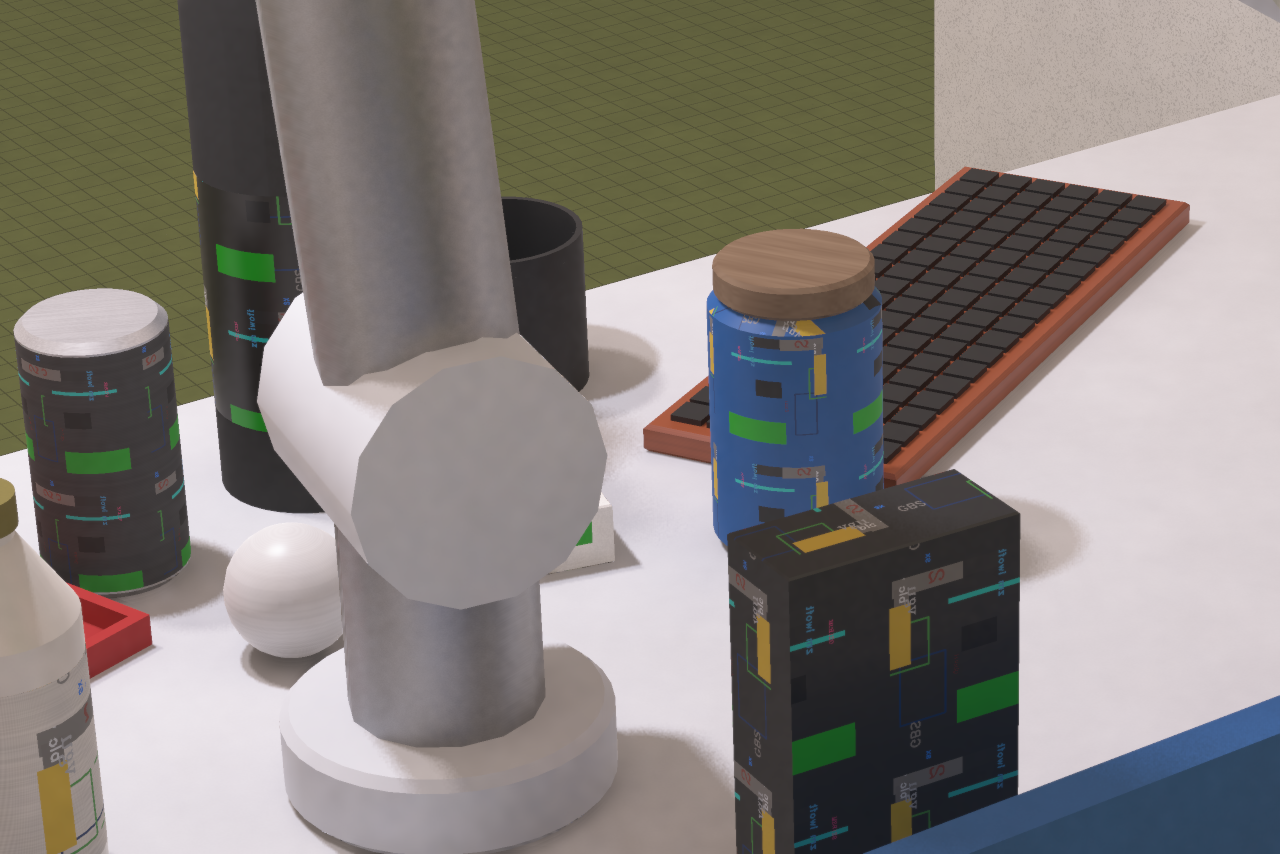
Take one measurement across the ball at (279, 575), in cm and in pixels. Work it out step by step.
True size: about 5.5 cm
Edges: (276, 524), (286, 657)
Size in pixels = sqrt((286 - 276)^2 + (657 - 524)^2) = 133 px
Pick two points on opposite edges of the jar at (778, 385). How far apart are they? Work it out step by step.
True size: about 7.4 cm
Edges: (709, 388), (882, 383)
Size in pixels = sqrt((882 - 709)^2 + (388 - 383)^2) = 173 px
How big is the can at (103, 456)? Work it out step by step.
True size: about 13.5 cm
Edges: (87, 289), (118, 597)
Size in pixels = sqrt((118 - 87)^2 + (597 - 289)^2) = 310 px
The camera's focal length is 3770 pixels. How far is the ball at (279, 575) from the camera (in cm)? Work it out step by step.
Distance from the camera = focal length * true size / size in pixels = 3770 * 5.5 / 133 = 155.9 cm
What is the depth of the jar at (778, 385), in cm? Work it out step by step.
Distance from the camera = focal length * true size / size in pixels = 3770 * 7.4 / 173 = 161.3 cm
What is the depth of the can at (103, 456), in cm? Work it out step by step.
Distance from the camera = focal length * true size / size in pixels = 3770 * 13.5 / 310 = 164.2 cm
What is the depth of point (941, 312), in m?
1.85
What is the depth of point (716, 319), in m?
1.61
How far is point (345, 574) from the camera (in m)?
1.44
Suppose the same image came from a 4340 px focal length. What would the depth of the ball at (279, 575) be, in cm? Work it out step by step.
Distance from the camera = focal length * true size / size in pixels = 4340 * 5.5 / 133 = 179.5 cm
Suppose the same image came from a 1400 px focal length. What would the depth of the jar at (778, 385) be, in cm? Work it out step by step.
Distance from the camera = focal length * true size / size in pixels = 1400 * 7.4 / 173 = 59.9 cm
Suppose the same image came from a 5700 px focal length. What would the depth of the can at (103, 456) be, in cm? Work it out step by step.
Distance from the camera = focal length * true size / size in pixels = 5700 * 13.5 / 310 = 248.2 cm
